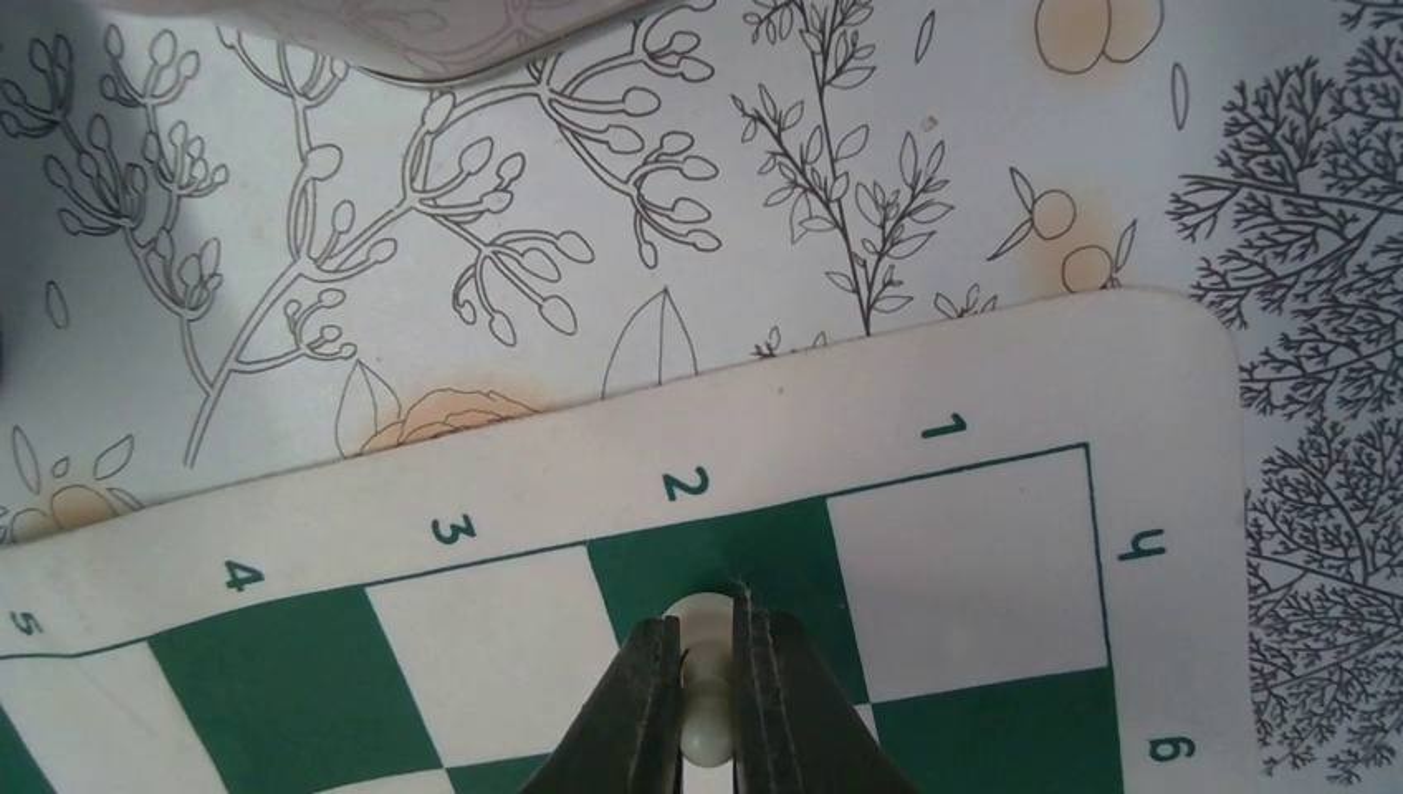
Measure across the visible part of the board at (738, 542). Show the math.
True size: about 18.3 cm
Endpoints: (43, 542), (1243, 542)
Size in pixels = 1243 - 43 = 1200 px
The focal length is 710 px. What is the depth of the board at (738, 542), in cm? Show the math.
Depth = focal length * true size / size in pixels = 710 * 18.3 / 1200 = 10.8 cm
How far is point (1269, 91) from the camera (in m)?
0.086
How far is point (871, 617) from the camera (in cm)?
10.9
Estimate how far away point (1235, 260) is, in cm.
9.2
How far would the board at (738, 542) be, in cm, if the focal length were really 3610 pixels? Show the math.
Depth = focal length * true size / size in pixels = 3610 * 18.3 / 1200 = 55.1 cm
